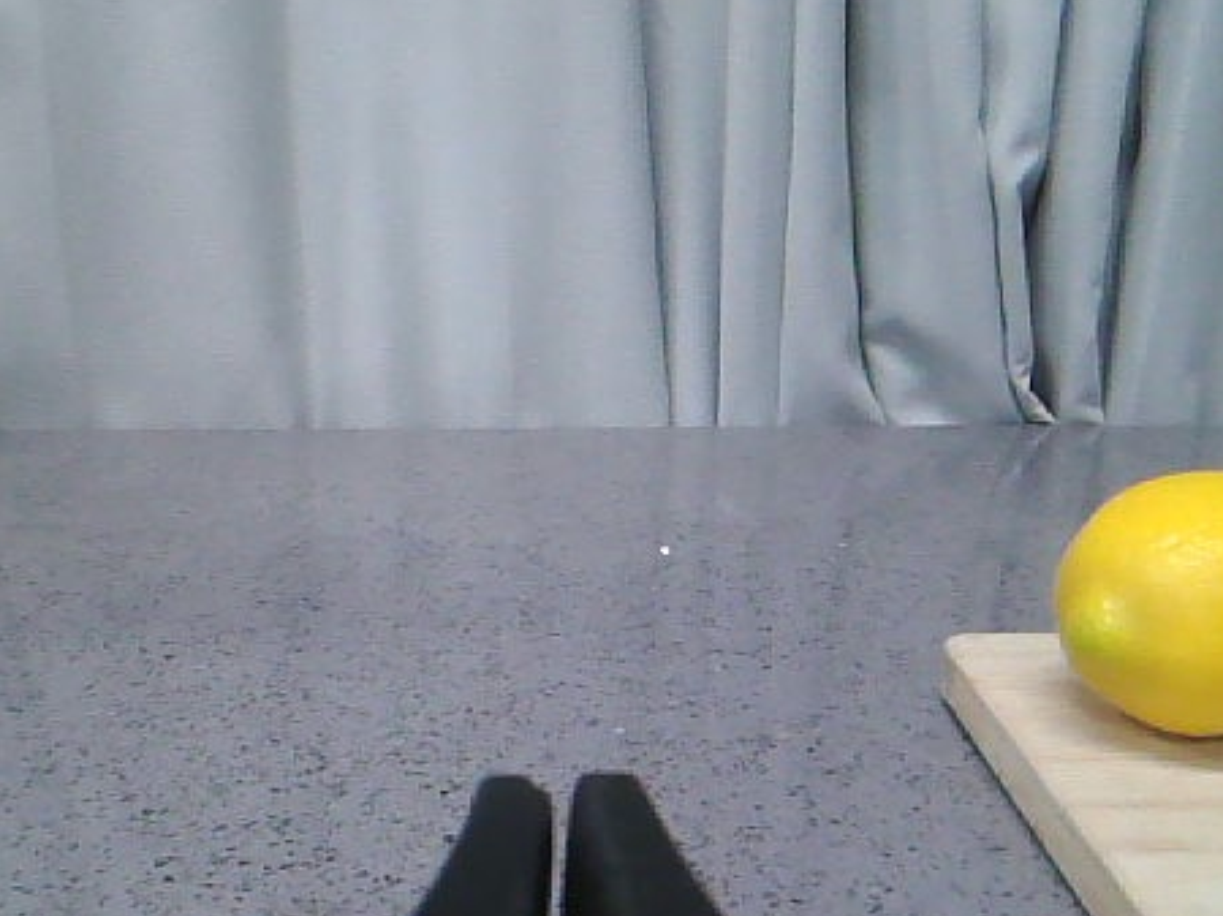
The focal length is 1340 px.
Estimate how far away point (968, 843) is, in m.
0.327
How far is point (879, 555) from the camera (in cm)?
52.8
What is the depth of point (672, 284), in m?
0.719
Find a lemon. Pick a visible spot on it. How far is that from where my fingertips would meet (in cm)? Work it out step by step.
Where the fingertips would meet: pixel (556, 870), depth ≈ 11.6 cm
Lemon: pixel (1216, 602), depth ≈ 31.0 cm
Ahead = object depth − fingertip depth = 31.0 − 11.6 = 19.4 cm
Right of the fingertips ≈ 15.1 cm
Down from the fingertips ≈ -0.7 cm
Distance = √(ahead² + right² + down²) = √(19.4² + 15.1² + (-0.7)²) = 24.6 cm
